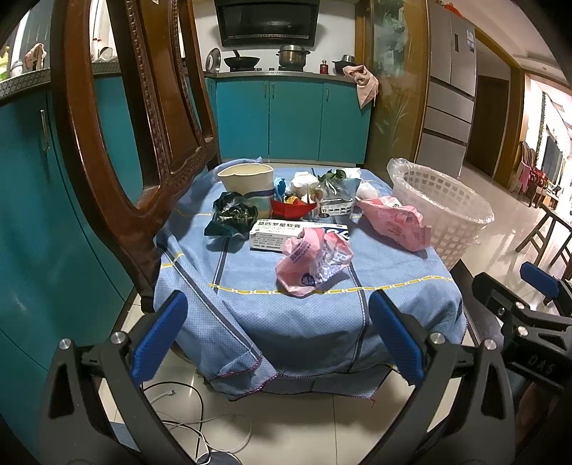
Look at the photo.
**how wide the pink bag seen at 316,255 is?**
59 mm

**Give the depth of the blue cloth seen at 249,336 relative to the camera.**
217 mm

